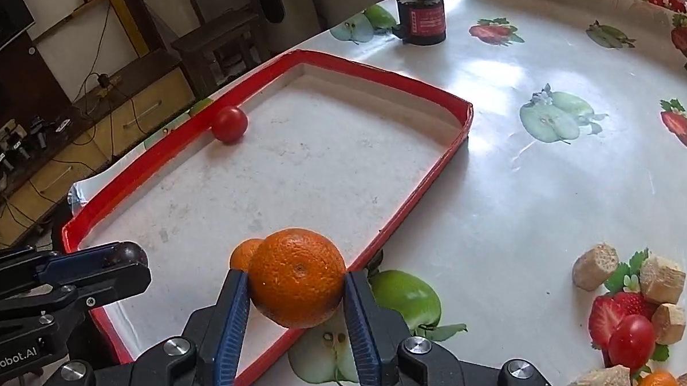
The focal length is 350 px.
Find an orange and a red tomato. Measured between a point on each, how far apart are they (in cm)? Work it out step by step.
Orange: pixel (295, 269), depth ≈ 11.0 cm
Red tomato: pixel (228, 124), depth ≈ 30.7 cm
Offset in the image plane ≈ 10.2 cm
Depth offset = 30.7 - 11.0 = 19.7 cm
Distance = √(offset in the image plane² + depth offset²) = √(10.2² + 19.7²) = 22.2 cm
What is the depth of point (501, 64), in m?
0.32
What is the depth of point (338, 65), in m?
0.33
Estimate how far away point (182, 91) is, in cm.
172.4
